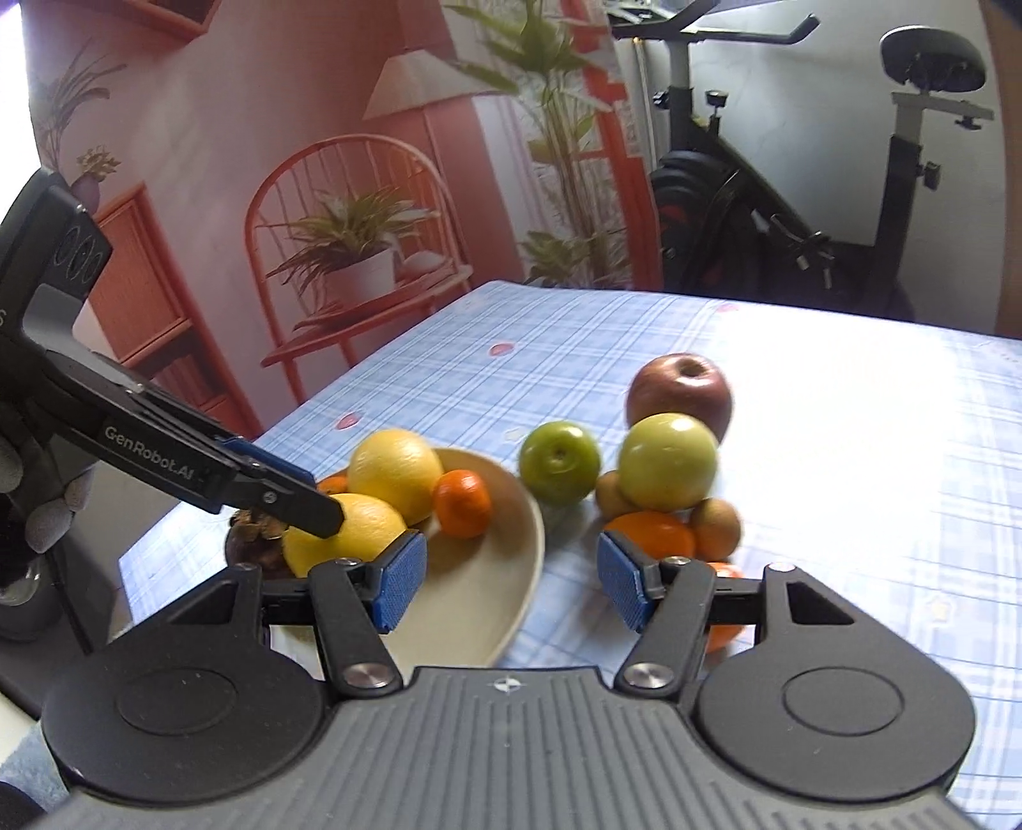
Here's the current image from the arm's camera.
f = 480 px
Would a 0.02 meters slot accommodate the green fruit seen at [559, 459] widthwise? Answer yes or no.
No
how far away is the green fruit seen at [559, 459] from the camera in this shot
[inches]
Looks like 9.6 inches.
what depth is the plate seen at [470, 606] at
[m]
Close to 0.224 meters.
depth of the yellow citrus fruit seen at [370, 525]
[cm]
About 21.7 centimeters from the camera.
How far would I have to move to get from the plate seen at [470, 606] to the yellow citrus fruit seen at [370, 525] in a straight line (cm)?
It comes to 6.3 centimeters.
